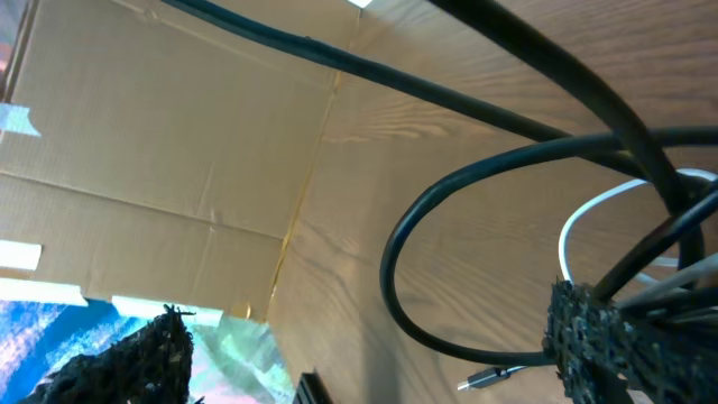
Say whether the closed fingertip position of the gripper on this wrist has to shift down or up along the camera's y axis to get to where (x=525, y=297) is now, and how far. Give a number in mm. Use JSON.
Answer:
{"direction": "down", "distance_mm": 40}

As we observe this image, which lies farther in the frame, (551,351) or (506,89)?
(506,89)

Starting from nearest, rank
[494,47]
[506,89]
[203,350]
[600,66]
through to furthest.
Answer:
[600,66]
[506,89]
[494,47]
[203,350]

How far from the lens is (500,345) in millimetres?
285

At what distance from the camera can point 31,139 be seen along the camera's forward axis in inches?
26.84

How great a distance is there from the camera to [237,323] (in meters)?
0.884

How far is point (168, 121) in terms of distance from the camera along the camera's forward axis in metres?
0.761

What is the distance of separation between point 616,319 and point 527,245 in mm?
235

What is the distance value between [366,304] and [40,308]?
0.696 meters

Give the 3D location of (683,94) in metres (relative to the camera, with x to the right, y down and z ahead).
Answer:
(0.201, -0.064, 0.221)

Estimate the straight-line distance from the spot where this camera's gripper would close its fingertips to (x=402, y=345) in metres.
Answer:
0.330

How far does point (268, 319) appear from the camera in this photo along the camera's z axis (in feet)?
2.843

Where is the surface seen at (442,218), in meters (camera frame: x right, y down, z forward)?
(0.094, 0.020, 0.394)

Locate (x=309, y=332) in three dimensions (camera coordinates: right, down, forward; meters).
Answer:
(-0.081, 0.230, 0.630)

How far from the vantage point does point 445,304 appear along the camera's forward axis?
353 mm

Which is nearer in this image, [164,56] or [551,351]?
[551,351]

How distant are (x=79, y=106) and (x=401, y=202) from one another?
66.5 cm

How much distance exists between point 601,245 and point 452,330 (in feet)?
0.498

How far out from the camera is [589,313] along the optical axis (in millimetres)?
78

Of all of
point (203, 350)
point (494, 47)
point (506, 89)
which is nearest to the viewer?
point (506, 89)

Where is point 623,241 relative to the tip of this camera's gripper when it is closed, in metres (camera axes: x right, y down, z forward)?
(0.169, -0.008, 0.133)

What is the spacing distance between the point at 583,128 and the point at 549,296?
0.424ft

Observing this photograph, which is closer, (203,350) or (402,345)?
(402,345)

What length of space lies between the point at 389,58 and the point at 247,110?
35.4 cm

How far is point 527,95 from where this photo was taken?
33.2 centimetres

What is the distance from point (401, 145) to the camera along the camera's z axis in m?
0.520

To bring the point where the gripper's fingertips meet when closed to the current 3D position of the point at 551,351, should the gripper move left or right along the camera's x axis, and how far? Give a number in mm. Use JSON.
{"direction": "right", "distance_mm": 46}
